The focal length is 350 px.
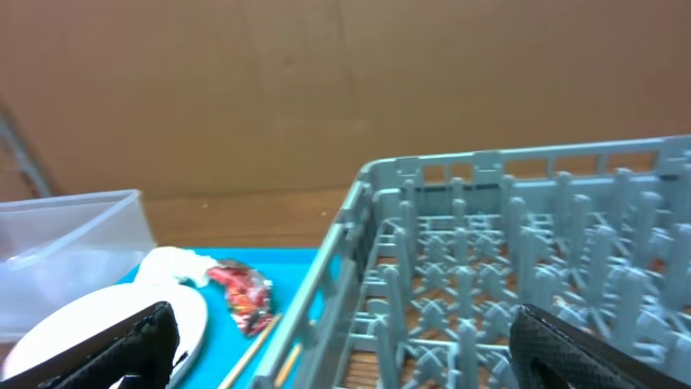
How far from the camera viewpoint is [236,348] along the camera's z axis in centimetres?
33.9

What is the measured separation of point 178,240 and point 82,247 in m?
0.17

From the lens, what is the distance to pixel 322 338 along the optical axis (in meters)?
0.26

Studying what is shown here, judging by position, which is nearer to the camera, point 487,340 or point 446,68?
point 487,340

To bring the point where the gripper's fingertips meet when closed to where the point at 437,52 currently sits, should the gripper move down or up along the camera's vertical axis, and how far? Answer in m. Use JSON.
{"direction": "up", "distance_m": 0.248}

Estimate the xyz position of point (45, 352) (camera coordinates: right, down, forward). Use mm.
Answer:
(-278, 149, 325)

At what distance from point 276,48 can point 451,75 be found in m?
0.28

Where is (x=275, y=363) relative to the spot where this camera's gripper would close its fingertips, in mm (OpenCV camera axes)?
(-37, 61, 102)

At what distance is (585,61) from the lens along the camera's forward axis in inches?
19.41

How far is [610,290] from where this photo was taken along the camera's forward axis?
304mm

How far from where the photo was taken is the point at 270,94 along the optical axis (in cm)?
61.1

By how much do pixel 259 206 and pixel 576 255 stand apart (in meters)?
0.48

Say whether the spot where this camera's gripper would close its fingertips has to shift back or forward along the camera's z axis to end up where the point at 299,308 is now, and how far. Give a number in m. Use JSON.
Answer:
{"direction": "forward", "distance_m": 0.139}

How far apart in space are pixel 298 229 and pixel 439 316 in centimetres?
28.2

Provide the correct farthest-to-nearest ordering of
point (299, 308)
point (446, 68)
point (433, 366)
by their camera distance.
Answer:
point (446, 68)
point (433, 366)
point (299, 308)

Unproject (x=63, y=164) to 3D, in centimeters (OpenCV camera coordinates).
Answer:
(-63.8, -6.5, 79.2)

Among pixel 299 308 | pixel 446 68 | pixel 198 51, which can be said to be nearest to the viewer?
pixel 299 308

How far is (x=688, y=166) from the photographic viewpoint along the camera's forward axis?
0.34m

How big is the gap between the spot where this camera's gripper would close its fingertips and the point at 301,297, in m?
0.15

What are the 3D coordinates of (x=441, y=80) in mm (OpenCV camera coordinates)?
(153, -175, 544)

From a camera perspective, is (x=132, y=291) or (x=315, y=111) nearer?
(x=132, y=291)

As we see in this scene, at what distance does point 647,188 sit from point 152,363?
0.46 meters

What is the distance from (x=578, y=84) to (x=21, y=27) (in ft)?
3.21

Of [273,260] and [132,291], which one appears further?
[273,260]

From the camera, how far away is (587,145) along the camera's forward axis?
1.239 feet

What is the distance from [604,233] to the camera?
26.8 centimetres

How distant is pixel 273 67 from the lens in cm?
58.9
